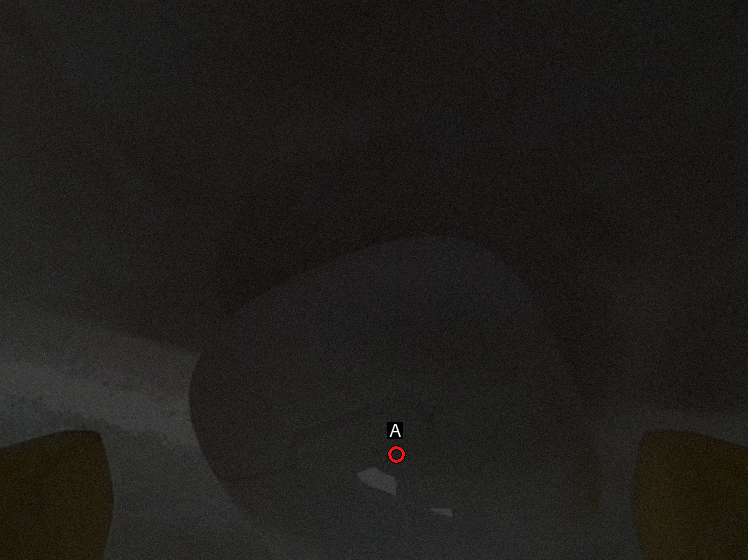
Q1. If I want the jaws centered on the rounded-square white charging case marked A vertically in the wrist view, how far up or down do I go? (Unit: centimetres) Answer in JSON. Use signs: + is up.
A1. {"up_cm": 0.9}

